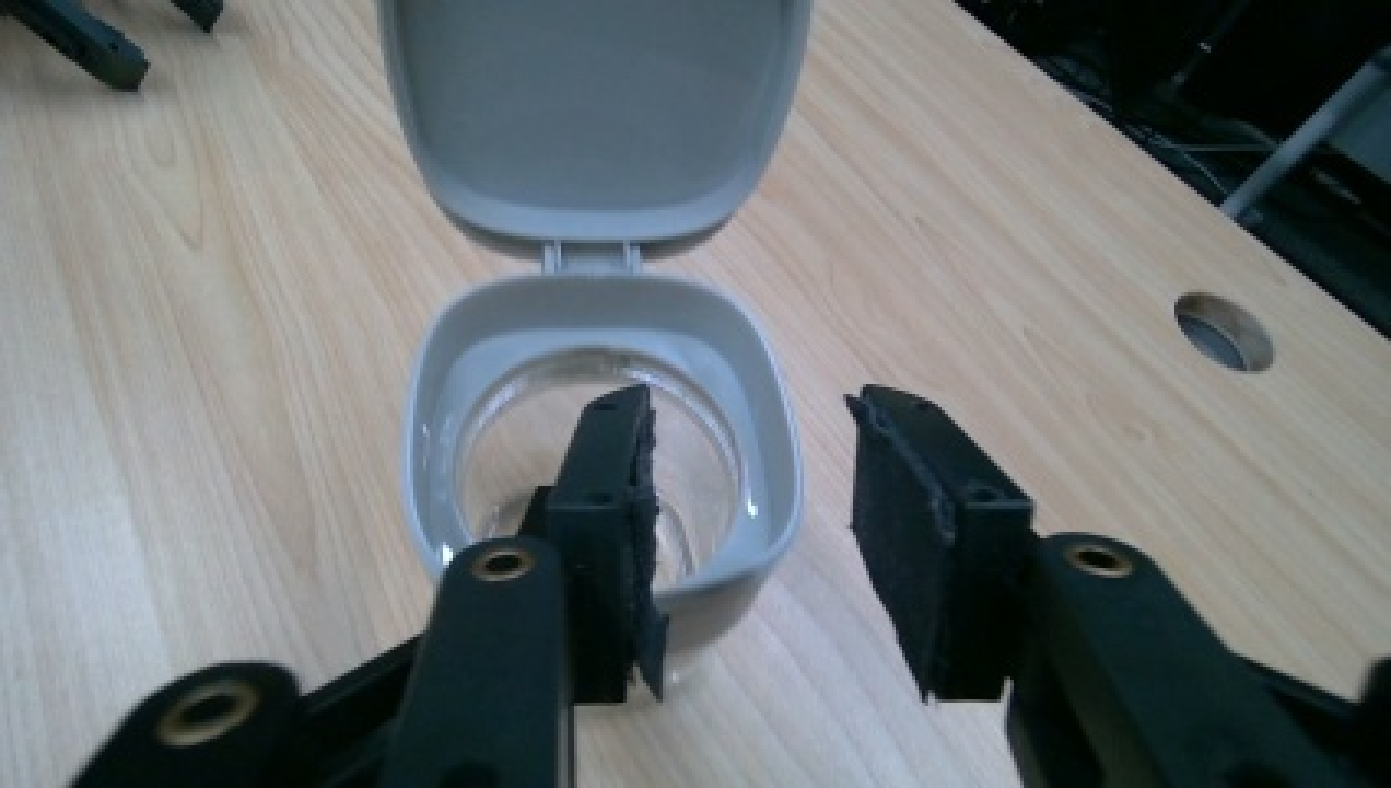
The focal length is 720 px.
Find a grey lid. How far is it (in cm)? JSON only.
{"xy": [592, 109], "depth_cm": 14.2}
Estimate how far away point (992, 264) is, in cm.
34.2
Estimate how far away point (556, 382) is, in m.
0.156
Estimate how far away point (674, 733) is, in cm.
20.4
